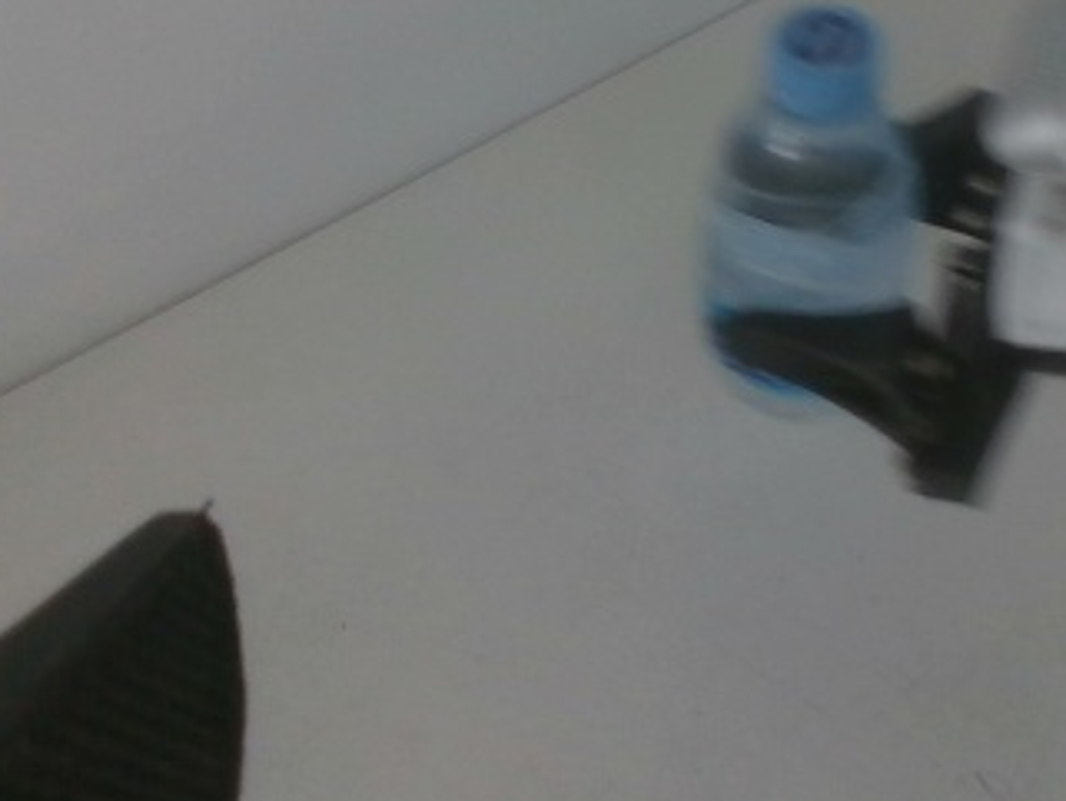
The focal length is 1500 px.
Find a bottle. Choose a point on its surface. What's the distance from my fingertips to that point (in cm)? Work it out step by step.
Where the fingertips would meet: at (707, 591), depth: about 11.9 cm
Bottle: at (811, 221), depth: about 41.4 cm
Ahead = object depth - fingertip depth = 41.4 - 11.9 = 29.5 cm
Right of the fingertips: about 3.8 cm
Down from the fingertips: about -3.1 cm
Total distance = sqrt(ahead^2 + right^2 + down^2) = sqrt(29.5^2 + 3.8^2 + (-3.1)^2) = 29.9 cm
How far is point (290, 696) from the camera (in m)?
0.542
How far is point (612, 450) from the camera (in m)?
0.596
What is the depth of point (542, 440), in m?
0.602
